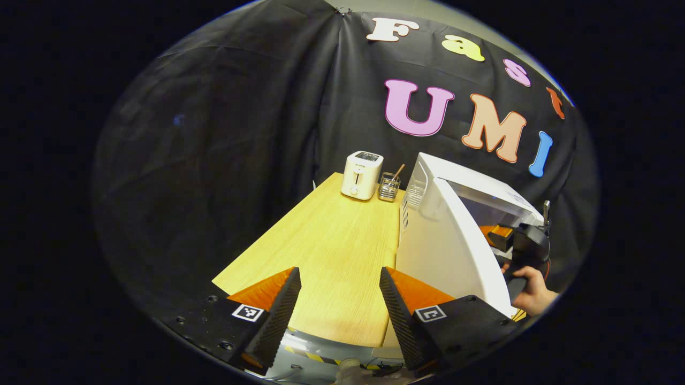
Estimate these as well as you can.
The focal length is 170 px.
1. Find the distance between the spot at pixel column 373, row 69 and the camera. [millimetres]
600 mm
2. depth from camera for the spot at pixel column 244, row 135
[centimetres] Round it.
45 cm
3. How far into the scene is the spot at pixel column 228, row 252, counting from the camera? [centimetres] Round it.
48 cm
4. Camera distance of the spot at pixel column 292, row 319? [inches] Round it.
8 in
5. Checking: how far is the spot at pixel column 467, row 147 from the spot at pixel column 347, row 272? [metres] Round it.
0.76 m
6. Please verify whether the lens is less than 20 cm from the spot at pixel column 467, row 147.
nope
